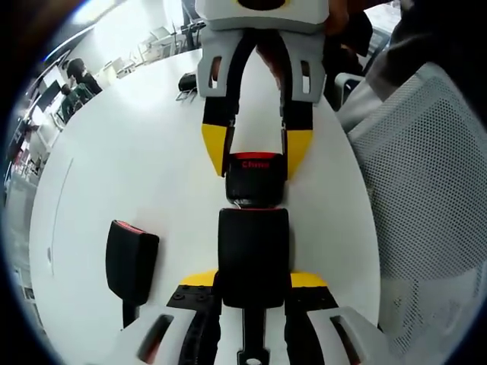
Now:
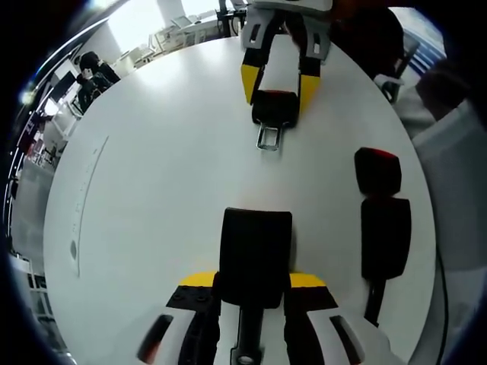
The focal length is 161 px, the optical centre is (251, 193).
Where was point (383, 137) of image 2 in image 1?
hidden
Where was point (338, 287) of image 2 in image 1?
hidden
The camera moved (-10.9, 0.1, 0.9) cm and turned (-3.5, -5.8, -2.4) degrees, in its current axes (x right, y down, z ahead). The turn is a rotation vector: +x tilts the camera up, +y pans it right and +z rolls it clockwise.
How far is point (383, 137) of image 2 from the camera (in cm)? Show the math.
In image 1: hidden, so can't triangulate
Depth by eye ≈ 15.9 cm
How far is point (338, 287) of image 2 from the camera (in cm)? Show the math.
In image 1: hidden, so can't triangulate
Depth by eye ≈ 11.4 cm
